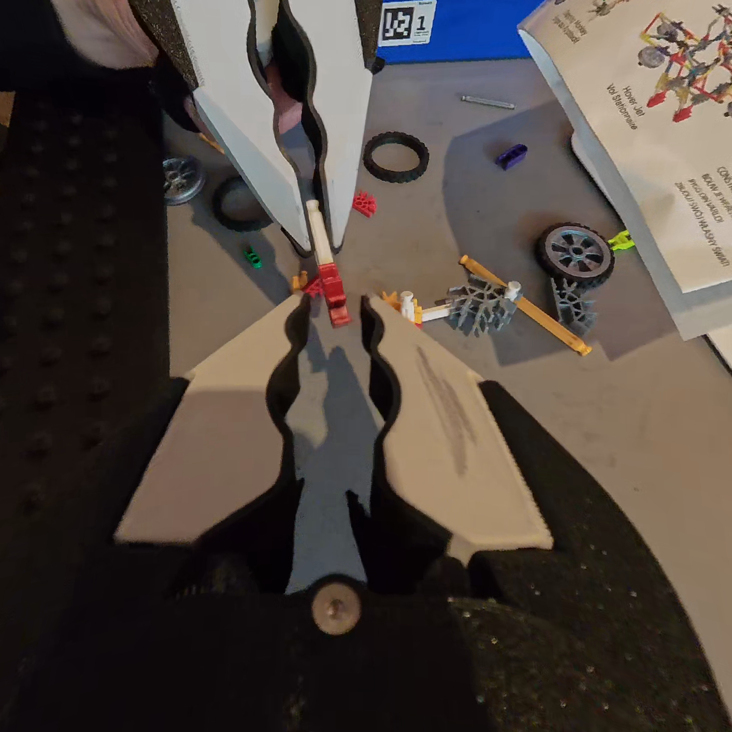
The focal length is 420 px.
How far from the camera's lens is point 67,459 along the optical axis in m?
0.174

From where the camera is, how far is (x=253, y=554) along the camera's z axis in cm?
7.3

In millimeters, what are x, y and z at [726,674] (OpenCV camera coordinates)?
(142, 121, 184)

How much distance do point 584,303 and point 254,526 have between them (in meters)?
0.232

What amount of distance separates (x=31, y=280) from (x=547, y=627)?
26.2cm

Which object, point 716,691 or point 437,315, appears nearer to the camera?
point 716,691

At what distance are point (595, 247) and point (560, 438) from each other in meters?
0.124

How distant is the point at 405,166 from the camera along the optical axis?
0.285 metres

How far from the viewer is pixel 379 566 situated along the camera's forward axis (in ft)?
0.617

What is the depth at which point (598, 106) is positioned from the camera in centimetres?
14.8

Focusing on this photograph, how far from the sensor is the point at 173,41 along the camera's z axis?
12.6 cm

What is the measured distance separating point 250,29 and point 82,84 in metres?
0.221

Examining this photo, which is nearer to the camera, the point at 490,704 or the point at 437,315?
the point at 490,704

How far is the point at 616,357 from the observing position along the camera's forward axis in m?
0.237

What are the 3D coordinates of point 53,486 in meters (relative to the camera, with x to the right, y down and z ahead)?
(-0.132, 0.049, 0.170)

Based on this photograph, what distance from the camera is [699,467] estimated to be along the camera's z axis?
0.710 ft

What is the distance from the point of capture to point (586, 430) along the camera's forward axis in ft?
0.721

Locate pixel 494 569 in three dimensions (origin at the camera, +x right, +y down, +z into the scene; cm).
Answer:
(1.8, 2.9, 6.4)

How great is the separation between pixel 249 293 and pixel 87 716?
213mm
